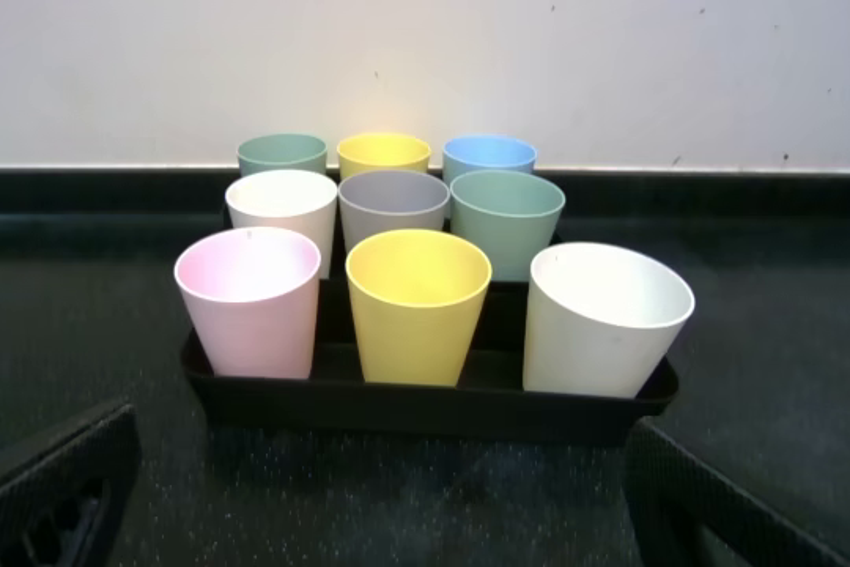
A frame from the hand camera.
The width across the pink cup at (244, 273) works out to 7 cm.
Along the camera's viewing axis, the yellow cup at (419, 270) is 31 cm out.
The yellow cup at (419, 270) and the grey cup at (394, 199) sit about 10 cm from each other.
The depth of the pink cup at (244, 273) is 31 cm.
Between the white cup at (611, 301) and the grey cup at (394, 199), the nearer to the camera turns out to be the white cup.
